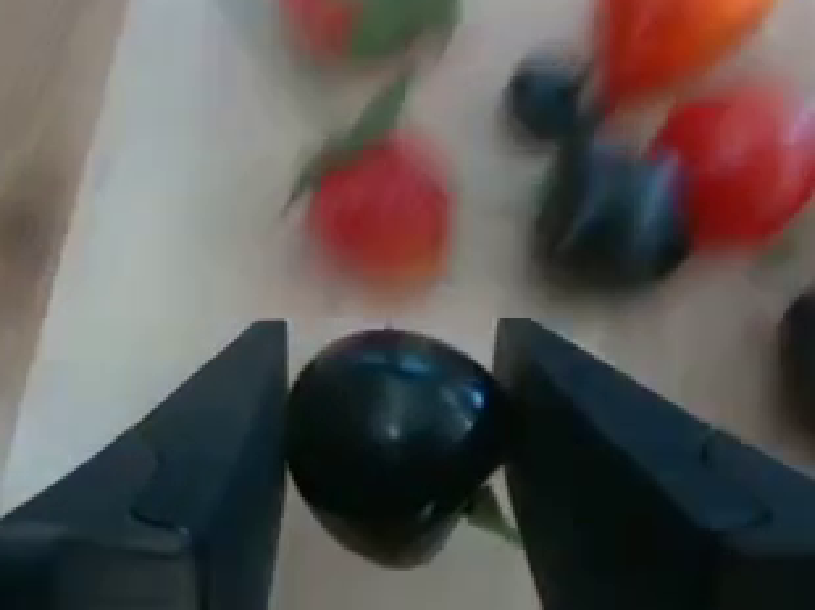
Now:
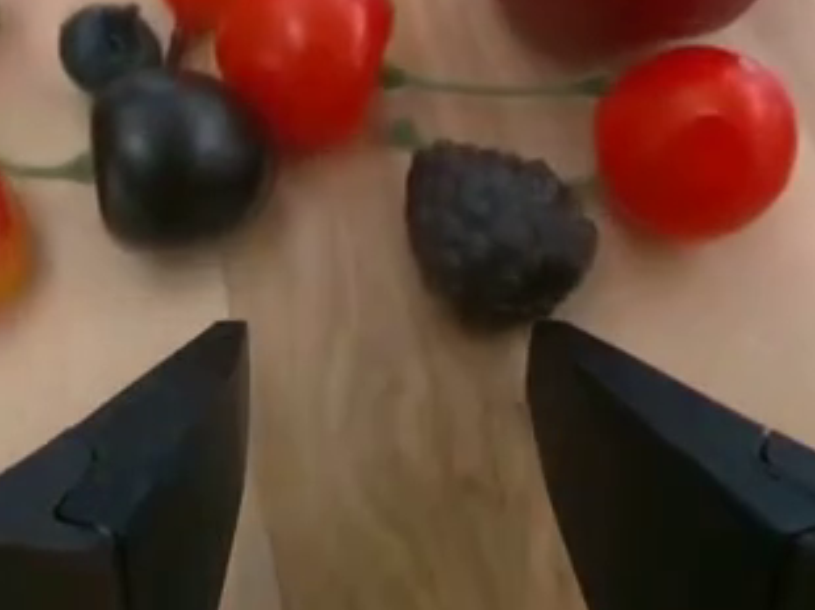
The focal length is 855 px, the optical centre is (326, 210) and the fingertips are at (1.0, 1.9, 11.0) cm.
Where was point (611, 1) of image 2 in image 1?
out of view
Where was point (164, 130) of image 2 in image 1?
[613, 200]
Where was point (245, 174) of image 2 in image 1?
[671, 257]
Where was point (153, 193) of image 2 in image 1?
[583, 244]
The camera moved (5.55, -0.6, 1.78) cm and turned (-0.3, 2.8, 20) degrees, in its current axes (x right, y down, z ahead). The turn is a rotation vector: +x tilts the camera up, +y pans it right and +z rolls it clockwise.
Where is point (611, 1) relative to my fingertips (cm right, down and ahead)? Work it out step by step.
In image 1: out of view, so can't triangulate
Depth by eye ≈ 11.1 cm
Right of the camera = (x − centre x) × depth / focal length = (611 − 326) × 11.1 / 855 = 3.7 cm
Down from the camera = (y − centre y) × depth / focal length = (1 − 210) × 11.1 / 855 = -2.7 cm
Offset = (right, down, depth) − fingertips = (3.7, -2.7, 11.1) − (1.0, 1.9, 11.0) = (2.7, -4.6, 0.1) cm
Would closing now pinch that exact spot? no
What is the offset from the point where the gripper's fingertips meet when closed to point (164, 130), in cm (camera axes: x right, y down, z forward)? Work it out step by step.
In image 1: (613, 200)
Lens distortion: small
Without the rotation = (613, 200) rotated by (0.3, -2.8, -20) degrees = (547, 107)
Disparity in x = 547 − 164 = 383 px
Pixels from centre = 547 − 326 = 221 px
Depth = (focal length × move right − pixels from centre × move ahead) / disparity = (855 × 5.55 − 221 × 1.78) / 383 = (4745.25 − 393.38) / 383 = 4351.87 / 383 = 11.4 cm
Right of the camera = (x − centre x) × depth / focal length = (164 − 326) × 11.4 / 855 = -2.2 cm
Down from the camera = (y − centre y) × depth / focal length = (130 − 210) × 11.4 / 855 = -1.1 cm
Offset = (right, down, depth) − fingertips = (-2.2, -1.1, 11.4) − (1.0, 1.9, 11.0) = (-3.2, -3.0, 0.4) cm
Would closing now pinch that exact spot? no
